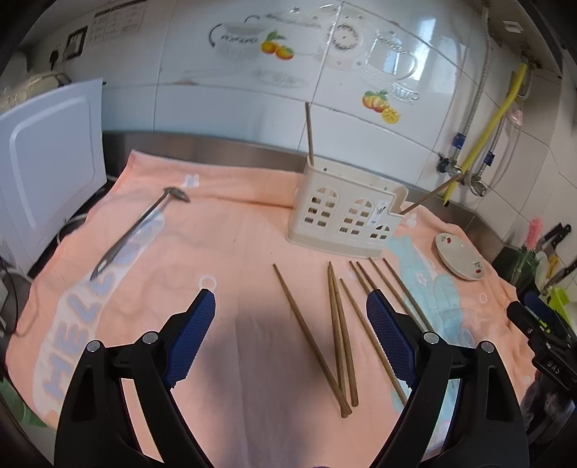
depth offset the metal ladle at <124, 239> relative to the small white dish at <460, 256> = -9.2 inches
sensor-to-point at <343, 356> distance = 9.5 inches
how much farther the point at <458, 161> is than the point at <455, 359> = 16.3 inches
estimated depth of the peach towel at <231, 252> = 13.1 inches
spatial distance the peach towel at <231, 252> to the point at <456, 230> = 25.0 inches
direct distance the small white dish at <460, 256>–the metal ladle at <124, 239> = 30.8 inches
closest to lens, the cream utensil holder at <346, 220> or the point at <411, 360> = the point at <411, 360>
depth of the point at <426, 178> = 20.0 inches
